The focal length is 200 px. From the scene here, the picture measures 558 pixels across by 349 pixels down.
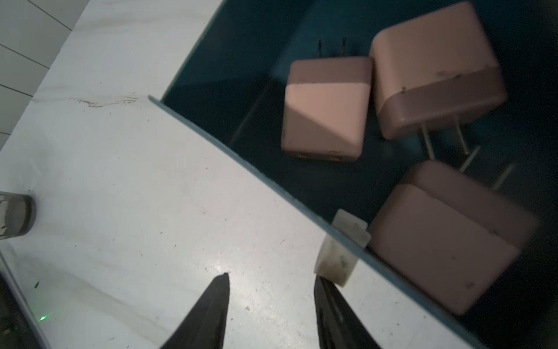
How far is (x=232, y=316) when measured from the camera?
0.636 feet

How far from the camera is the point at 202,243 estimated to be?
0.21 m

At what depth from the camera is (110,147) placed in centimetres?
26.6

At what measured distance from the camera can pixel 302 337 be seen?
176 mm

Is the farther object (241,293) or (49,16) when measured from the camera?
(49,16)

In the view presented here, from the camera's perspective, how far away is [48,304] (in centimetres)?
25.2

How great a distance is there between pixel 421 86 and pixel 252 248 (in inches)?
7.07

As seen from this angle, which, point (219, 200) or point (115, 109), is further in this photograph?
point (115, 109)

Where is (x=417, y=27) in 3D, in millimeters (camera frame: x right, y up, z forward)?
(89, 84, 120)

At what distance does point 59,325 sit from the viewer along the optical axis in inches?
9.59

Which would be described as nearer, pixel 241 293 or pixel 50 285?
pixel 241 293

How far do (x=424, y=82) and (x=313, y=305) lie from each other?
0.18m

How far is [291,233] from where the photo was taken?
7.47 inches

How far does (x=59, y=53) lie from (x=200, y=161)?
1.135ft

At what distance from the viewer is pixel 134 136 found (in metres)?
0.26

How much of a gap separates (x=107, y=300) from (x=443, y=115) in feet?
1.18

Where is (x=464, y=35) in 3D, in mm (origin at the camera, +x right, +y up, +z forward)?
(110, 74, 111)

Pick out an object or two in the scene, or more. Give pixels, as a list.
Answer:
- open drawer (235, 69)
